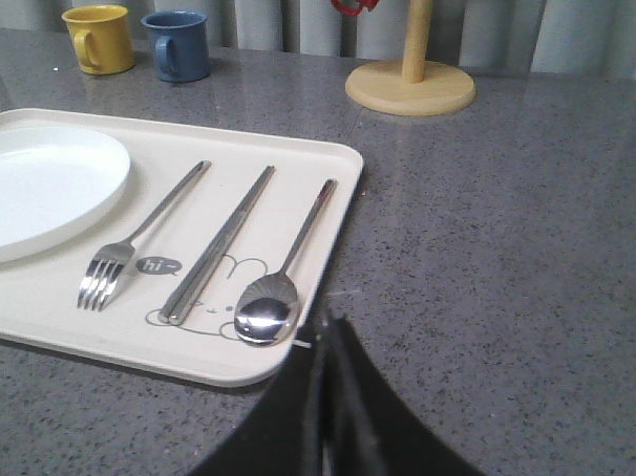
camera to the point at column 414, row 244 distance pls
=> That's 370 mm.
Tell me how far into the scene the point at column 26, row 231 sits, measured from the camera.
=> Its depth is about 375 mm.
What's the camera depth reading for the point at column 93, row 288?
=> 324 mm or so.
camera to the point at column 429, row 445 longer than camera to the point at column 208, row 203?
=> no
